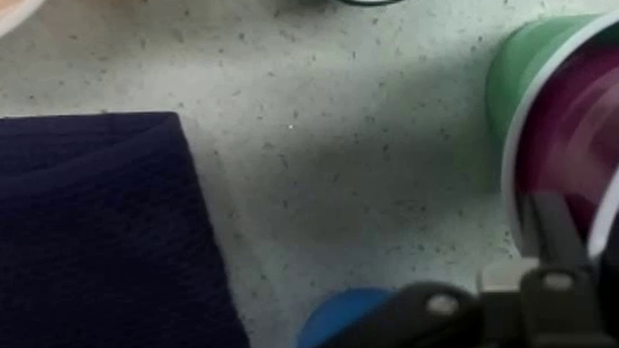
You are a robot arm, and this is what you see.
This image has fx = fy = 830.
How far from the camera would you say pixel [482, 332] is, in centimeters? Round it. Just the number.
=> 12
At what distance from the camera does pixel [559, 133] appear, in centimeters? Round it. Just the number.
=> 19
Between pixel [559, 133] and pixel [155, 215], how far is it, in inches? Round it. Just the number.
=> 7
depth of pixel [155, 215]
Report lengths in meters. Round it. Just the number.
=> 0.31
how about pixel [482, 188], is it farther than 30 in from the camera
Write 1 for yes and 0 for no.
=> 0
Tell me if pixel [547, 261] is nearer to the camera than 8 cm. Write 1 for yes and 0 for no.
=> 0
